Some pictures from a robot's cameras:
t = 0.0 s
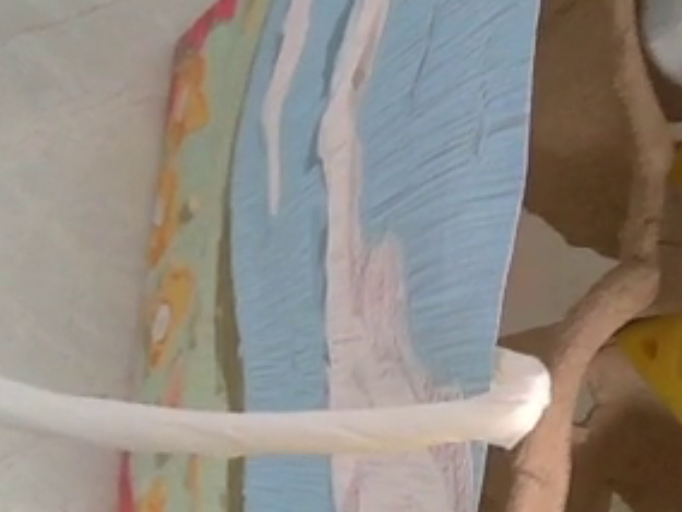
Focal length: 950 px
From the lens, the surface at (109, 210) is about 343 mm away.
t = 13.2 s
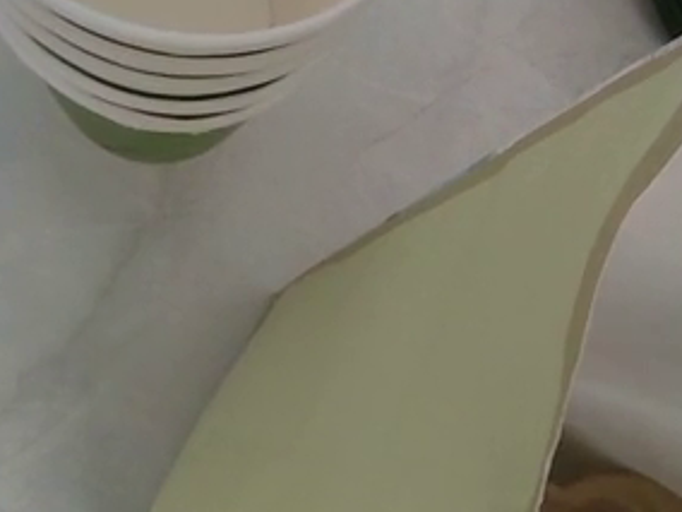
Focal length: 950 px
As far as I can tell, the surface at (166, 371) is 333 mm from the camera.
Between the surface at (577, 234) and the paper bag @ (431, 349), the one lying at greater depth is the paper bag @ (431, 349).
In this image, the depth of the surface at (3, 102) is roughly 331 mm.
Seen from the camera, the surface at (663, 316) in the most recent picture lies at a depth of 187 mm.
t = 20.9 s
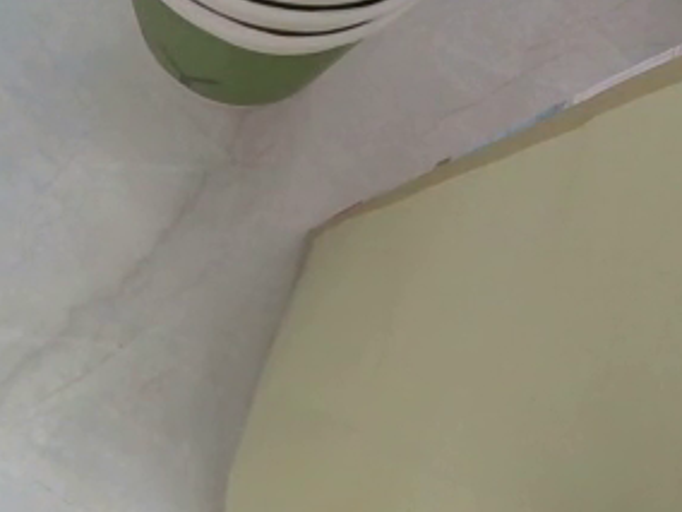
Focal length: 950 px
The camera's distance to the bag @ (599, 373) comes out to 89 mm.
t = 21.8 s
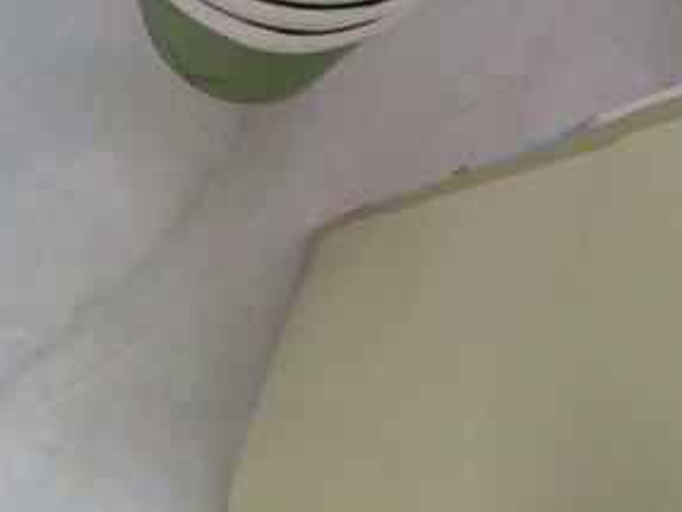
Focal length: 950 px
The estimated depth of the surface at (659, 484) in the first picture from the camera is 194 mm.
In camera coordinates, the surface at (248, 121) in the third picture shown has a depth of 325 mm.
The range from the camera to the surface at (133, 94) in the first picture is 353 mm.
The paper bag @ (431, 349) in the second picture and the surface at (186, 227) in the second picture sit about 219 mm from each other.
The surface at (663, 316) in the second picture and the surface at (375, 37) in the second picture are 207 mm apart.
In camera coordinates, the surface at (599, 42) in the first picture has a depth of 163 mm.
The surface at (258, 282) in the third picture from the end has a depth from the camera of 343 mm.
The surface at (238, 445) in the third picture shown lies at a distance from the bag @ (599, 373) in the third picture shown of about 230 mm.
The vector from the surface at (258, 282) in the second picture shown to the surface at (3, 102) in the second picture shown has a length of 104 mm.
